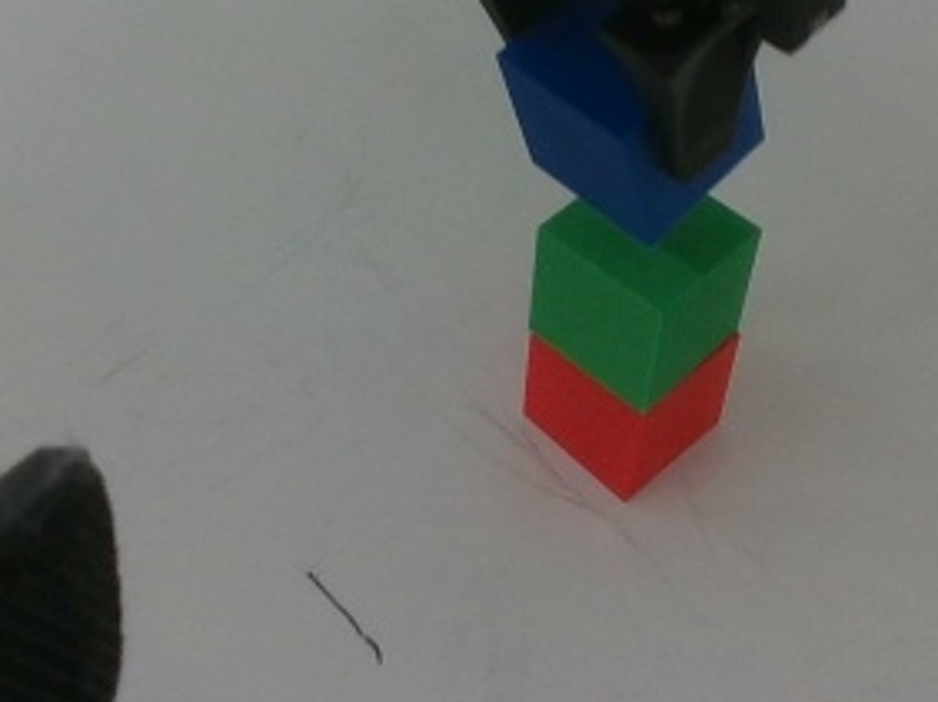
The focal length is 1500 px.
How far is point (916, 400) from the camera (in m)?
0.56
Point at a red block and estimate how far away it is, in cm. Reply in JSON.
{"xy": [620, 444], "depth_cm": 49.6}
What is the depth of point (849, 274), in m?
0.60
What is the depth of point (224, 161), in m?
0.61
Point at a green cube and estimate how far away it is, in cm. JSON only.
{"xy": [636, 304], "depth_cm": 44.8}
